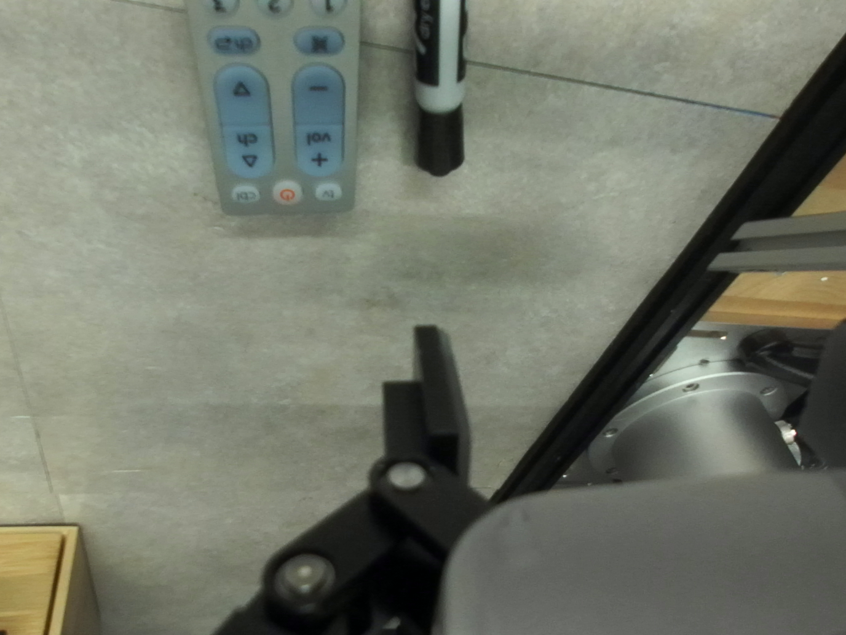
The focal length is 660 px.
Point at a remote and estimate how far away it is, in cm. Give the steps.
Position in the image: (276, 45)
Edge pixels: (204, 107), (356, 107)
Size in pixels = 356 - 204 = 152 px
Real size ≈ 4.6 cm
Distance = focal length × real size / size in pixels = 660 × 4.6 / 152 = 20.0 cm
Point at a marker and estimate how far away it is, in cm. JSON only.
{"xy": [444, 155], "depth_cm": 22.9}
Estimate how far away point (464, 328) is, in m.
0.330
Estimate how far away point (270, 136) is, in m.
0.209
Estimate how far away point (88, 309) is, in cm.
28.8
